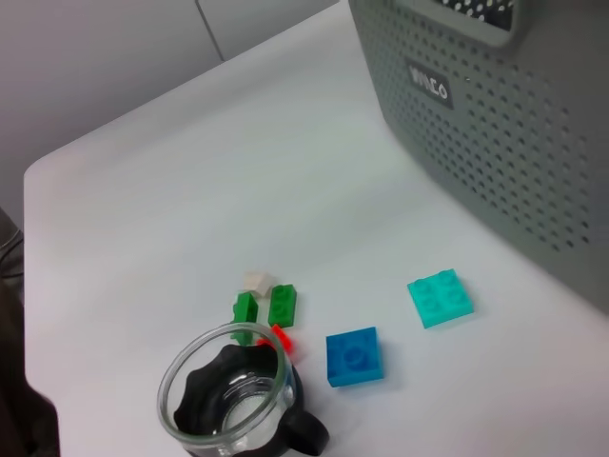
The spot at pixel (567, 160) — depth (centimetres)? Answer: 26.8 centimetres.
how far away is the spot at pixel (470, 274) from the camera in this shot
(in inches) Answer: 14.9 inches.
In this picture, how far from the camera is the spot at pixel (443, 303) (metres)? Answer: 0.357 metres.
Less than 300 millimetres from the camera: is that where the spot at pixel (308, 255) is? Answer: No.
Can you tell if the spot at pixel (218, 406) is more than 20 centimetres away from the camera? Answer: Yes.
